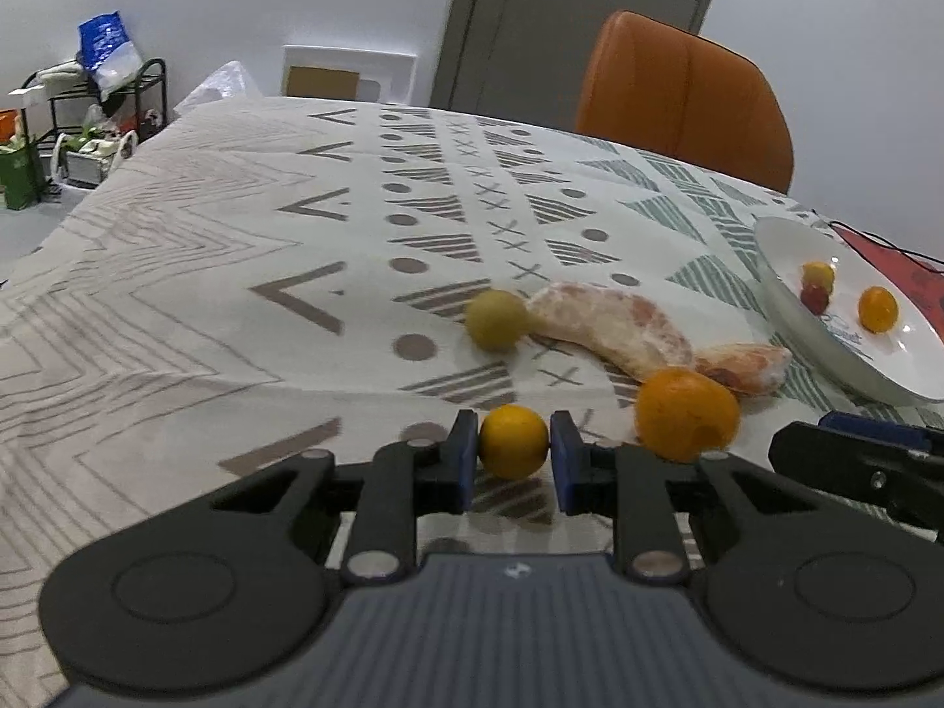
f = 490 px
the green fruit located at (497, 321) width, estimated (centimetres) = 3
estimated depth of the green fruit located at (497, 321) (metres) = 0.20
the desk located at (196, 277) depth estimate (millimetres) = 190
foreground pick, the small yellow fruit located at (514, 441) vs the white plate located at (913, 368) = small yellow fruit
